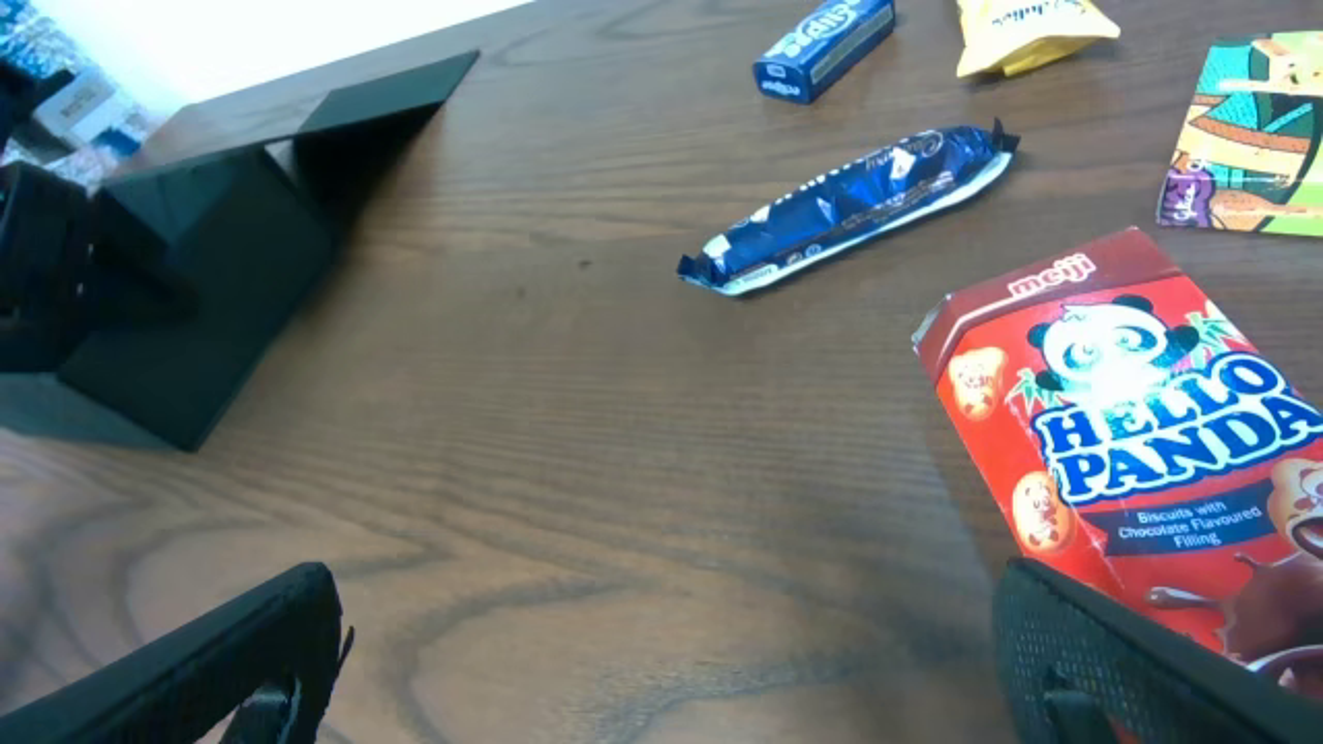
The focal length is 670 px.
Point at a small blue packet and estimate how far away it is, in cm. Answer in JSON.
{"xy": [912, 178], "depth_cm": 27.5}
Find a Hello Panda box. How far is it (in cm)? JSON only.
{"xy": [1142, 432], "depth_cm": 16.4}
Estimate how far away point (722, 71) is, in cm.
42.9
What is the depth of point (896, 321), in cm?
26.3
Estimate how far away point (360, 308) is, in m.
0.42
